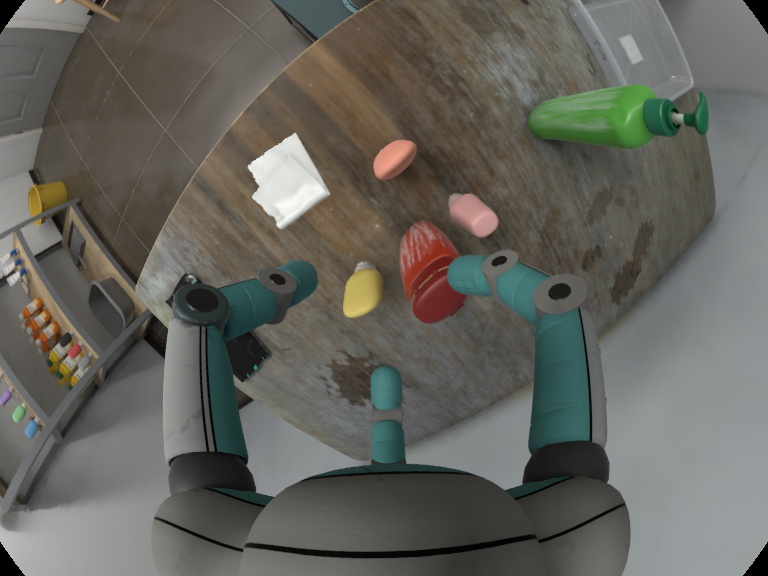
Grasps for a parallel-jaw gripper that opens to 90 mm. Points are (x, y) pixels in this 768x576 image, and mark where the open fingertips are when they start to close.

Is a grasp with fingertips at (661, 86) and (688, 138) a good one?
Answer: Yes

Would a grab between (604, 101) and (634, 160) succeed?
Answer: No

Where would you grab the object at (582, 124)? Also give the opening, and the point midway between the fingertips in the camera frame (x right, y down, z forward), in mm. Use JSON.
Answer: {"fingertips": [[659, 88], [682, 150]], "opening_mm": 55, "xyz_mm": [215, -125, 96]}

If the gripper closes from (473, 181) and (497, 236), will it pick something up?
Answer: Yes

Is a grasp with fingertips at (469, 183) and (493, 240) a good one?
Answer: Yes

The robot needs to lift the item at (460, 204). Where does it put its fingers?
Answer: [[469, 184], [479, 245]]

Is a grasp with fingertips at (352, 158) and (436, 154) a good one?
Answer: Yes

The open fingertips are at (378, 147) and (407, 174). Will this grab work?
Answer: Yes

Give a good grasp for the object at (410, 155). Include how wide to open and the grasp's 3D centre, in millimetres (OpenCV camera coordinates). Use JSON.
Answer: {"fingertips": [[380, 142], [408, 175]], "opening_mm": 43, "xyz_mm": [10, -126, 252]}

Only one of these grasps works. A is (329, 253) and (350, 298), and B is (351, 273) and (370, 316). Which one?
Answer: B

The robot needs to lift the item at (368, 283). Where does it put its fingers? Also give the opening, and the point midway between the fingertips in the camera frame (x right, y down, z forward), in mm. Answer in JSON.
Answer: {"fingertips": [[332, 283], [395, 307]], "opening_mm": 80, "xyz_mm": [-23, 9, 324]}

